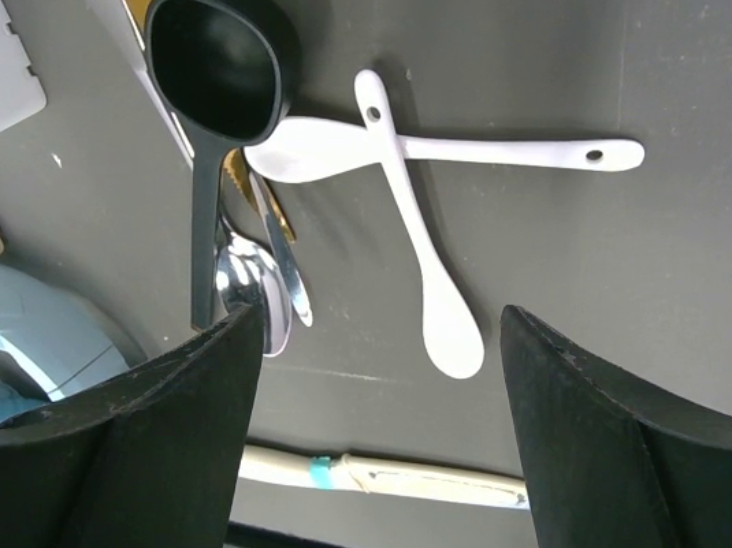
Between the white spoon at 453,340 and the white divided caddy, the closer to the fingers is the white spoon.
